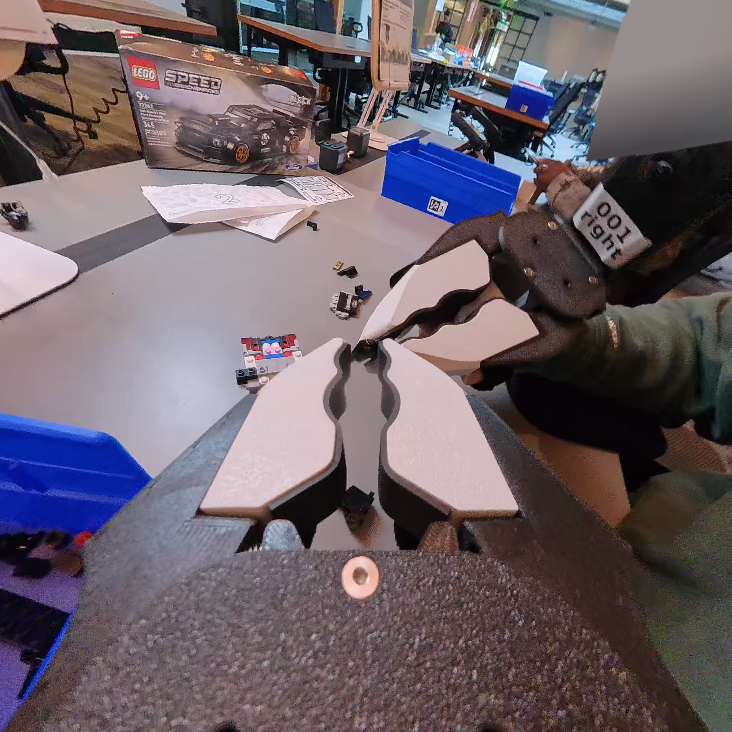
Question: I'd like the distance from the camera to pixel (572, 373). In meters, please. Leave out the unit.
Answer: 0.292

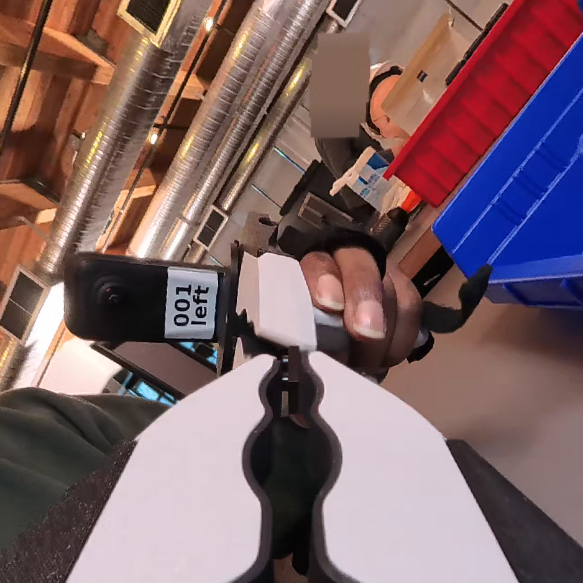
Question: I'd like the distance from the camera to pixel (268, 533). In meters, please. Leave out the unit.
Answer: 0.071

